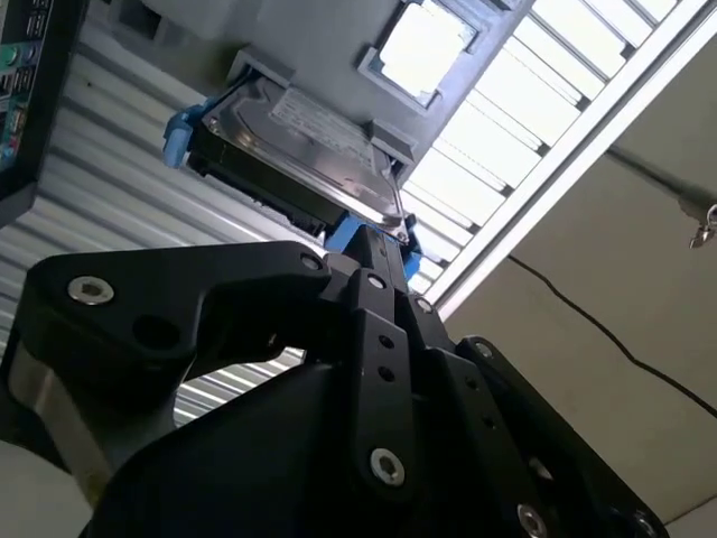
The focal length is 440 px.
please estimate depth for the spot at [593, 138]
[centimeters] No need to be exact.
33 centimeters
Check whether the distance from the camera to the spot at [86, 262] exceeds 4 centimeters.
yes
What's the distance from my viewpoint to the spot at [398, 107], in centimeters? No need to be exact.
30 centimeters
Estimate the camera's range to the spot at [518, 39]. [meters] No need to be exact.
0.29 meters
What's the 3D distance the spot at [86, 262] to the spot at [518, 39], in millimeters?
304 millimeters
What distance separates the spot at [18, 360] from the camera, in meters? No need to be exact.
0.07 meters
